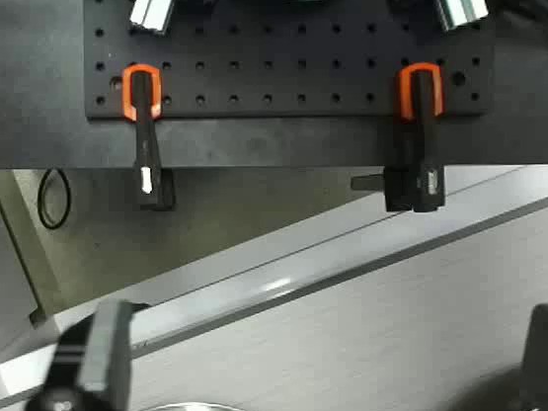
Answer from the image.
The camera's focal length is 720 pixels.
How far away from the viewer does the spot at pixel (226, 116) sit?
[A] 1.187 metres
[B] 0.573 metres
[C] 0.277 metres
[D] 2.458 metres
[B] 0.573 metres

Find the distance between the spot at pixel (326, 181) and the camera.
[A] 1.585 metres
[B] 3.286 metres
[A] 1.585 metres

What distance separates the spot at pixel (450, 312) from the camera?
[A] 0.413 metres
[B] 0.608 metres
[B] 0.608 metres

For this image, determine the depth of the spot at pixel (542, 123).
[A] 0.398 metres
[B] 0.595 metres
[B] 0.595 metres

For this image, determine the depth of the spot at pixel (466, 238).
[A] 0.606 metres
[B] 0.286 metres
[A] 0.606 metres

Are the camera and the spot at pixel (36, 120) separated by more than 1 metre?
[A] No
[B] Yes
[A] No

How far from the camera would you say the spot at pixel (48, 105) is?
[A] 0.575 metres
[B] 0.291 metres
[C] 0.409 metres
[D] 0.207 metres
[A] 0.575 metres

